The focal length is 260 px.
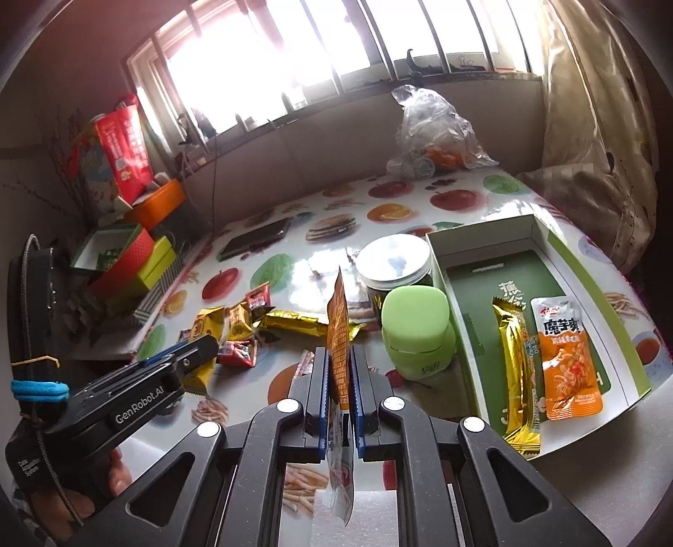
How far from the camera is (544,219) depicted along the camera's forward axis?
0.267 metres

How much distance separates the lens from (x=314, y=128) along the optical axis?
566mm

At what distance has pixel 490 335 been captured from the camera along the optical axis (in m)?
0.195

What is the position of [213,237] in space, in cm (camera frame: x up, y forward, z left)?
(13.7, 66.7, 34.5)

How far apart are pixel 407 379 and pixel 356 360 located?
112mm

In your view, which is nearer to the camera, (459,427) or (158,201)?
(459,427)

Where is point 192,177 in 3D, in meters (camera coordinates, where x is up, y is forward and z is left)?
(0.325, 0.641, 0.428)

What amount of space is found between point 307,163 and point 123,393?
25.81 inches

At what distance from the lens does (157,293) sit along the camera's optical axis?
513 mm

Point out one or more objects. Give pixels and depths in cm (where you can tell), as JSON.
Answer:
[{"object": "orange snack pouch", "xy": [339, 337]}, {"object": "clear lid", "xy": [395, 262]}, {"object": "green-and-white box", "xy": [585, 290]}, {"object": "gold bar", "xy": [515, 366], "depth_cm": 14.9}, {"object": "pale green container", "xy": [419, 328], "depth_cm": 16.1}]

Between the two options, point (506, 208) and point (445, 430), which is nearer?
point (445, 430)

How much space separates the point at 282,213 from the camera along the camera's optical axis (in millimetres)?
599

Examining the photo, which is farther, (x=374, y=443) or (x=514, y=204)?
(x=514, y=204)

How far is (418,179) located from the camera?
19.58 inches

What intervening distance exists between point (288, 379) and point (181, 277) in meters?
0.468

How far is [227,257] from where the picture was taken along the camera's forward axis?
52.0 cm

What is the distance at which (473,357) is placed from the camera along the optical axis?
7.35 inches
